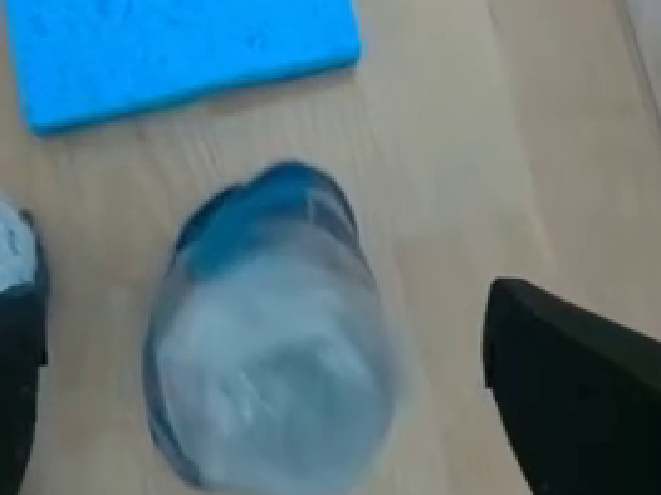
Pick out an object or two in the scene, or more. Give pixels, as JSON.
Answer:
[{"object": "pale cap", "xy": [270, 358]}]

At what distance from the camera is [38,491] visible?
0.25m

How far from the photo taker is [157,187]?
253 millimetres

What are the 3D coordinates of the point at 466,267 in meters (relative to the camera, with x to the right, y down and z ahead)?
(0.041, 0.006, 0.268)

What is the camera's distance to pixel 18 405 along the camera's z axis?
9.0 cm

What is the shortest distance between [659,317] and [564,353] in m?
0.20

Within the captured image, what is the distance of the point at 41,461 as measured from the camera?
249mm

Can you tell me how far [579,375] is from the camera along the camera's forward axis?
91 mm

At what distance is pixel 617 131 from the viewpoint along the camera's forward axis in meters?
0.28

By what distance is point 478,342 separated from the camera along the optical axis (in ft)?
0.89

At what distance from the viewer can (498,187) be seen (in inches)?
10.62

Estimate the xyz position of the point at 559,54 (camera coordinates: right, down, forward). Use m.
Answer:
(0.071, -0.062, 0.272)

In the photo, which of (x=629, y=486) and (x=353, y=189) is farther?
(x=353, y=189)

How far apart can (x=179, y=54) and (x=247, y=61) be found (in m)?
0.02

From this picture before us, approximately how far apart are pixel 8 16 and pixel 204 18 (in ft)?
0.20

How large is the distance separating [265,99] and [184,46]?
33 mm

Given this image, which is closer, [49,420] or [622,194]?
[49,420]

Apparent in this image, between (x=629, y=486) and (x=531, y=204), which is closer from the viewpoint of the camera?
(x=629, y=486)
